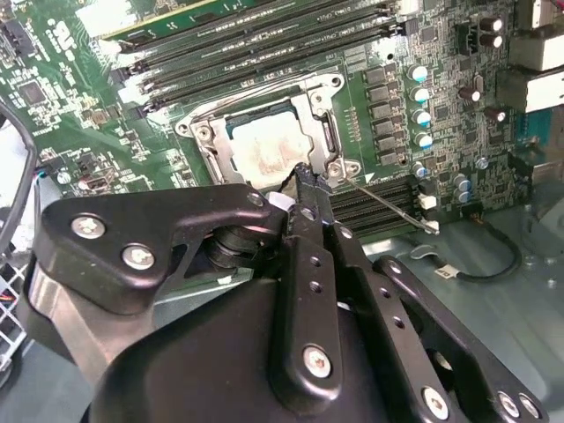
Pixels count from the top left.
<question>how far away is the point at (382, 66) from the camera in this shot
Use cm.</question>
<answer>It's 19.2 centimetres away.</answer>
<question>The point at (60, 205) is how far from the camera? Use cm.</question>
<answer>Around 7.1 centimetres.</answer>
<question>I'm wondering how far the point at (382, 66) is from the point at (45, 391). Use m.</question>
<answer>Close to 0.294 metres.</answer>
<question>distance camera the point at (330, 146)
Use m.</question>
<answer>Looks like 0.212 metres.</answer>
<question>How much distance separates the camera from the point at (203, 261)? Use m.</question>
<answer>Looks like 0.105 metres.</answer>
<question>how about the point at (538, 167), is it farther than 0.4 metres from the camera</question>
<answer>No</answer>
